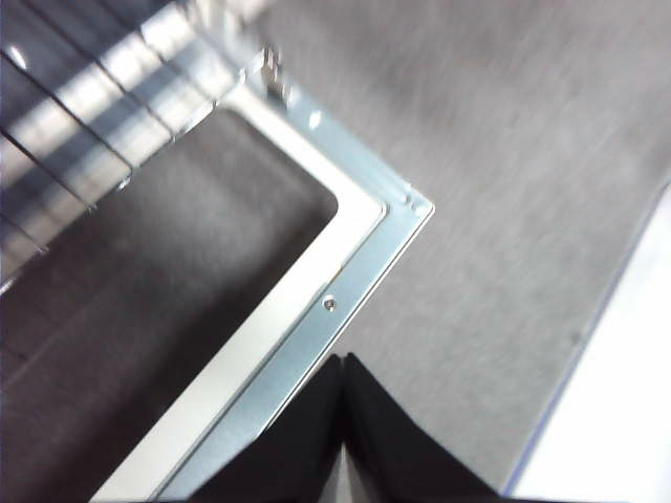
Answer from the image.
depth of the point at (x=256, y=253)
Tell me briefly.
Roughly 28.5 centimetres from the viewpoint.
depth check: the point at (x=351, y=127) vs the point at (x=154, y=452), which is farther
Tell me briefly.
The point at (x=351, y=127) is the more distant one.
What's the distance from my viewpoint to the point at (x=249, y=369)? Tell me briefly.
The depth is 22.4 centimetres.
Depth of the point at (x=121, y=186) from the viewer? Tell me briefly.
Close to 27.3 centimetres.
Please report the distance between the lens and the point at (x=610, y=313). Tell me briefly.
34.1 centimetres.
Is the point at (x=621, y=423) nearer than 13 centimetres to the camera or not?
Nope
